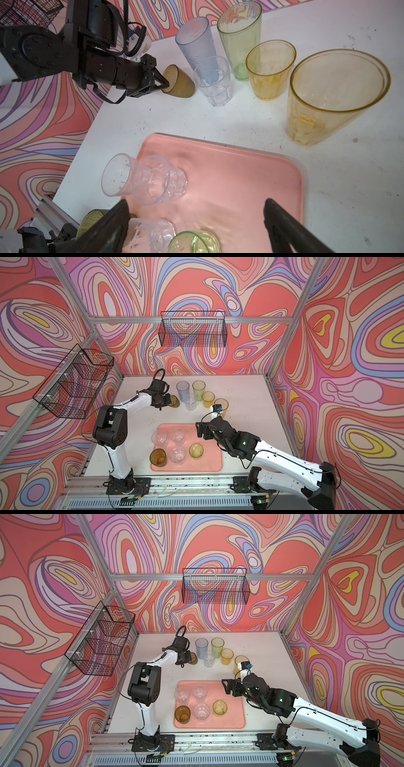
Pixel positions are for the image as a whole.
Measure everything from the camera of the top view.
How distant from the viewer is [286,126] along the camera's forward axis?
0.28 meters

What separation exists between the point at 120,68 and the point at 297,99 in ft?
0.99

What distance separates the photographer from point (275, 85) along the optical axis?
0.880 feet

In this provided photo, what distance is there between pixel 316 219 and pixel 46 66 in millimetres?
447

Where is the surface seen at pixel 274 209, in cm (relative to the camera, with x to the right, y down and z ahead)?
(4.7, 4.5, 8.2)

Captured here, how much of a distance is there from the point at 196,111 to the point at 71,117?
0.55 metres

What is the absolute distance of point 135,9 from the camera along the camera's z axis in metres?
0.60

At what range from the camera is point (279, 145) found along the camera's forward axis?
279mm

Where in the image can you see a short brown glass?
(179,82)

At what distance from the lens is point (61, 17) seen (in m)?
0.53

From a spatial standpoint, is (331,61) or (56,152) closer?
(331,61)

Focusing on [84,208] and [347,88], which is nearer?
[347,88]

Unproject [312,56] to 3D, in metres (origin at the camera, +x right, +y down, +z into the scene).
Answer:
(0.151, -0.082, 0.179)

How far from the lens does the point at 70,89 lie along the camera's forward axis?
0.58m

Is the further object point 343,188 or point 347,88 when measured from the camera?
point 343,188

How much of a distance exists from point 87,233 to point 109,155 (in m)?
0.47

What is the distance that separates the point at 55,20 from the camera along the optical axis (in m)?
0.52

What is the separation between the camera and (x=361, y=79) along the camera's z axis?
0.17 metres
